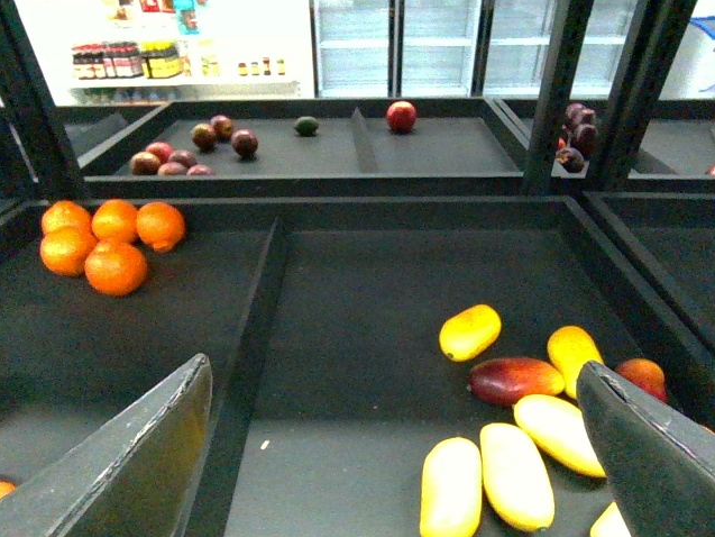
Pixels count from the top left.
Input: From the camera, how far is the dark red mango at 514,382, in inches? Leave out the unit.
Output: 21.9
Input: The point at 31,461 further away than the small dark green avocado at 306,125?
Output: nope
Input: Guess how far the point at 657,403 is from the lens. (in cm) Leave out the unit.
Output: 8.3
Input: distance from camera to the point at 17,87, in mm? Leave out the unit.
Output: 825
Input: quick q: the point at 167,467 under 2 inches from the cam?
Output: nope
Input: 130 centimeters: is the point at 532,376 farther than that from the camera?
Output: nope
